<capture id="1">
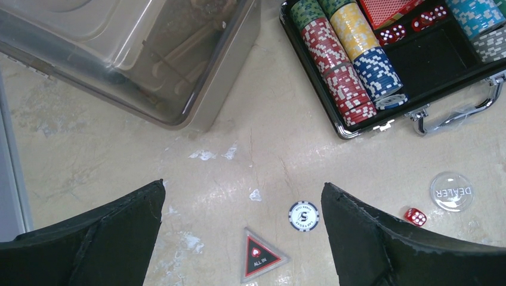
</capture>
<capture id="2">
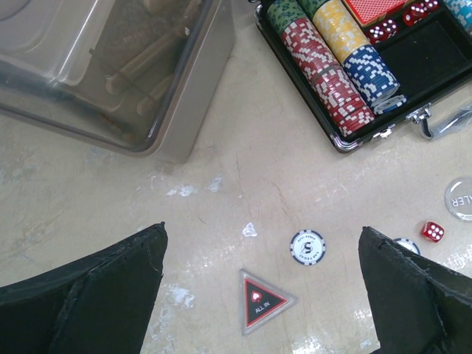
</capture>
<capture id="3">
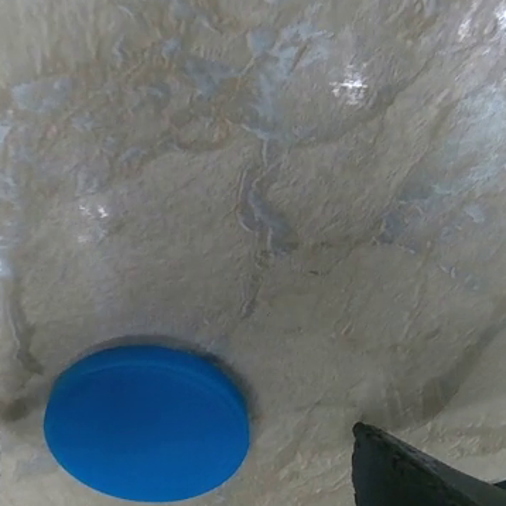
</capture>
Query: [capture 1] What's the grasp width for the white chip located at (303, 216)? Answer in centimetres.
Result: Roughly 4.1 centimetres
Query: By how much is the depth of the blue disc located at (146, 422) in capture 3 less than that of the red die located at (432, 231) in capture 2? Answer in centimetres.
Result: 19.9 centimetres
